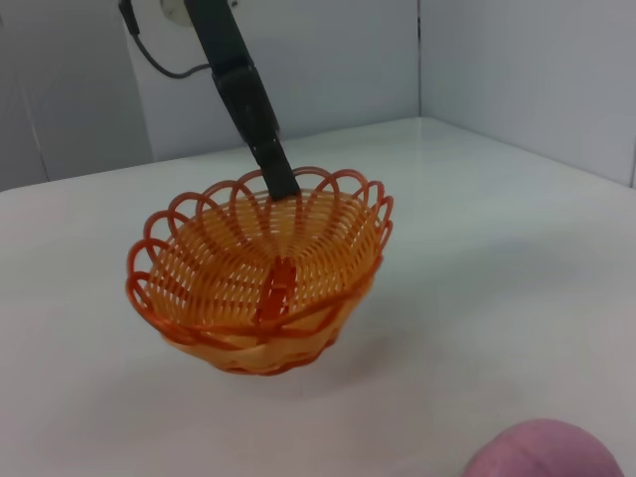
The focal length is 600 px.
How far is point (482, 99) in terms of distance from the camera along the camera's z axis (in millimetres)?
746

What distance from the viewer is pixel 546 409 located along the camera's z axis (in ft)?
1.007

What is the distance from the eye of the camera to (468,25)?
0.738m

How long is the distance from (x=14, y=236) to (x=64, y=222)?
47 millimetres

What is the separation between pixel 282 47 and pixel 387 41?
14.9cm

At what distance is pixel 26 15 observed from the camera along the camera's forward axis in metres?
0.900

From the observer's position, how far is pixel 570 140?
625 mm

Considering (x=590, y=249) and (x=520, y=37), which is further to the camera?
(x=520, y=37)

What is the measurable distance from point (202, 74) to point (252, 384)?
532 mm

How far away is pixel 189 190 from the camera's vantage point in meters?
0.673

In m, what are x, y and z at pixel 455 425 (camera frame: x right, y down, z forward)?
(0.065, 0.093, 0.302)

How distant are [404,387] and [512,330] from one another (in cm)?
8.6

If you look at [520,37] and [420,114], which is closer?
[520,37]

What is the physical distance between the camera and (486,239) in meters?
0.491

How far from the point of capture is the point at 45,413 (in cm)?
33.8

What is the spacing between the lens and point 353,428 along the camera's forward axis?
0.306 metres

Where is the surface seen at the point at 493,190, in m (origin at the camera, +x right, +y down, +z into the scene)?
(0.166, -0.049, 0.594)

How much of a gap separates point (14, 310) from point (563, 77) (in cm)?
54.4

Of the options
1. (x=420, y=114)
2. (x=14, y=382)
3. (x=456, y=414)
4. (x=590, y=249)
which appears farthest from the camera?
(x=420, y=114)

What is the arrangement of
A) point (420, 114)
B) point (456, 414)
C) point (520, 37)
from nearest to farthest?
point (456, 414) → point (520, 37) → point (420, 114)

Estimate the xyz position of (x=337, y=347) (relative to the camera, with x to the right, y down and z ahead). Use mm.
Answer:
(8, 66, 372)

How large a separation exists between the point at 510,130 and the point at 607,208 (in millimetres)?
209

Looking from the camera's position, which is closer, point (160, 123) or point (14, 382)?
point (14, 382)
